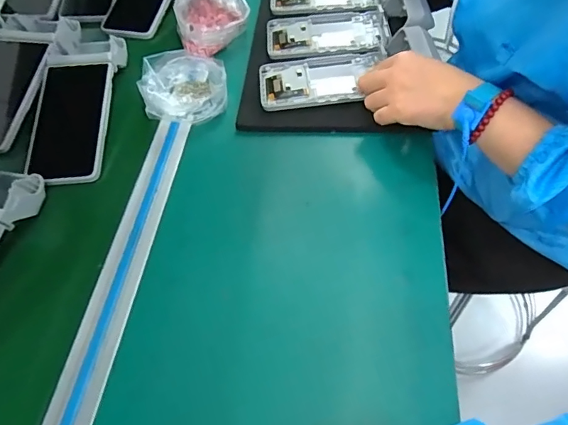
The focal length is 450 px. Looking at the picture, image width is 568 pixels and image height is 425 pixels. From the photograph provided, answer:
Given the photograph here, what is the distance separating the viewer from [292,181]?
531mm

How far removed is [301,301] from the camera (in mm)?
461

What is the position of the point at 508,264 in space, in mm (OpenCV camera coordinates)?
(284, 66, 548)

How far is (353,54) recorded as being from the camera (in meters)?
0.592

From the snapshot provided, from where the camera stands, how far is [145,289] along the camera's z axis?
460 millimetres

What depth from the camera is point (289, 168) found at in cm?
53.7

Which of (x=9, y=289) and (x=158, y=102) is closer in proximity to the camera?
(x=9, y=289)

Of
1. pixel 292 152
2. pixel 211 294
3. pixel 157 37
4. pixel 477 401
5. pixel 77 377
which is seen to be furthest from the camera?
pixel 477 401

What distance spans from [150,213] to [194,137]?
0.115 meters

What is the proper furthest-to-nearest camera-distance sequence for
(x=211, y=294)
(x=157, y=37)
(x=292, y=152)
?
(x=157, y=37)
(x=292, y=152)
(x=211, y=294)

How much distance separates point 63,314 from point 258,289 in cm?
18.5

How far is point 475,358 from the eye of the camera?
112.6cm

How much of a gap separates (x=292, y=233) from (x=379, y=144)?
0.146 metres

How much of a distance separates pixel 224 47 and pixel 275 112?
0.531 ft

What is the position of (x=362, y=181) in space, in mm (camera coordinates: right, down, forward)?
(90, -35, 506)

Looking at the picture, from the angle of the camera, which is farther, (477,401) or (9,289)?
(477,401)

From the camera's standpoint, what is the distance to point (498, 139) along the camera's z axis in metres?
0.414

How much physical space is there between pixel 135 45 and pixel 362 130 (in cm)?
36.6

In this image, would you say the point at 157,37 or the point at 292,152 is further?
the point at 157,37

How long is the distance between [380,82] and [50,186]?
38.2 centimetres

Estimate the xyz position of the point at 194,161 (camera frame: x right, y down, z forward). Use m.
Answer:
(-0.104, -0.061, 0.544)

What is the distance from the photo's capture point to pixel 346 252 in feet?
1.574

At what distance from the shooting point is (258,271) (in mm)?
481
